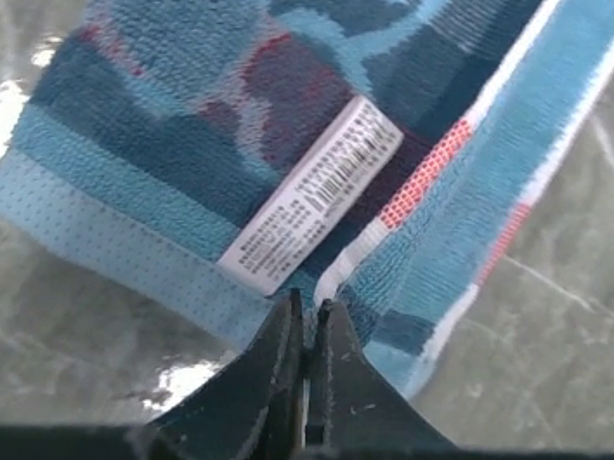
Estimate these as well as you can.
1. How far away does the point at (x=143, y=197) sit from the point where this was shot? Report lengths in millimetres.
169 mm
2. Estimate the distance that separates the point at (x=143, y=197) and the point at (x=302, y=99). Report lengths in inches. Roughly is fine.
2 in
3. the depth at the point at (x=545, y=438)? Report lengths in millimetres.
222 mm
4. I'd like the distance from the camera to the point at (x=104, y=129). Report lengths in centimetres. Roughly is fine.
16 cm
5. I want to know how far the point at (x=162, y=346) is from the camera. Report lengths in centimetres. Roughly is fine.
18 cm
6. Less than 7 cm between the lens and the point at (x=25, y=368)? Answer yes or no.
no
